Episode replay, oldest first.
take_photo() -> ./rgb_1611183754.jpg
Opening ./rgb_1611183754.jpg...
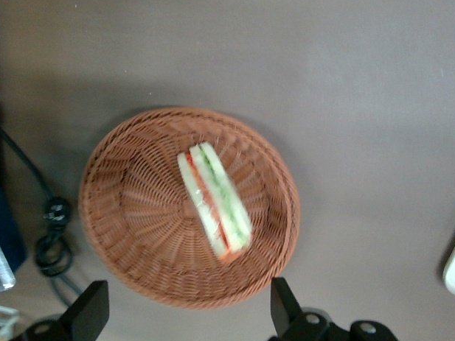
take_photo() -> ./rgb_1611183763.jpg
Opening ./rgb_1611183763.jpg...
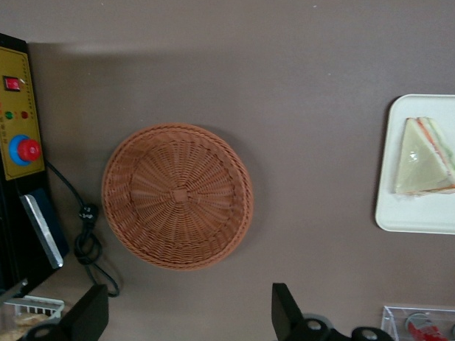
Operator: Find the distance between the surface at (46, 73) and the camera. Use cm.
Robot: 57.5 cm
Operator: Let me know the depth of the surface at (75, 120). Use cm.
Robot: 58.9 cm
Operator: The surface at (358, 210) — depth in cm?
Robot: 57.1 cm
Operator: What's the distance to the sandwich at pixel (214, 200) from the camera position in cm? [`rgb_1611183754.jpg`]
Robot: 32.3 cm
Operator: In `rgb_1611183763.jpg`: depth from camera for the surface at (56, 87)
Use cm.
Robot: 57.9 cm
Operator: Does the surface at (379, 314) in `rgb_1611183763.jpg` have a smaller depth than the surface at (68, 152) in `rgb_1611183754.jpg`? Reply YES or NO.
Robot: NO
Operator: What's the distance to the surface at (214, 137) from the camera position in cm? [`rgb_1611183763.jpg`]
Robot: 51.5 cm
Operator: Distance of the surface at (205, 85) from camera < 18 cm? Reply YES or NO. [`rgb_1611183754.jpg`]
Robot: NO
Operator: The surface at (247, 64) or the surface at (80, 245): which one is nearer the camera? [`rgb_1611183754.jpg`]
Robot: the surface at (247, 64)
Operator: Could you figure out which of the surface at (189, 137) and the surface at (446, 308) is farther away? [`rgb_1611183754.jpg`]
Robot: the surface at (446, 308)
